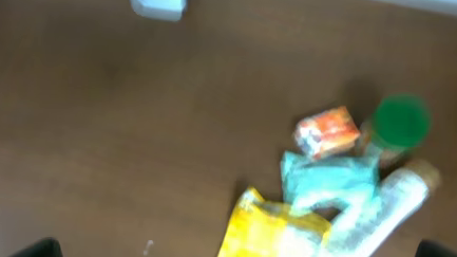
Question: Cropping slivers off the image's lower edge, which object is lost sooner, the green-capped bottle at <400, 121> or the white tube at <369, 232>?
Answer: The white tube.

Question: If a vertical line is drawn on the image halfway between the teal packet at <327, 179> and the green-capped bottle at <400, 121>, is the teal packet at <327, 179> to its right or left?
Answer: Left.

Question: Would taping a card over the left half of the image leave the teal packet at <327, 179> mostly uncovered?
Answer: Yes.

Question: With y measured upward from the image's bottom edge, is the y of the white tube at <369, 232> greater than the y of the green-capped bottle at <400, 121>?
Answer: No.

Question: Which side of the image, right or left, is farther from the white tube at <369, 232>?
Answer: Left.

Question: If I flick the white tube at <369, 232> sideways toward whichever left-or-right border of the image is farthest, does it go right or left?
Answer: Left.

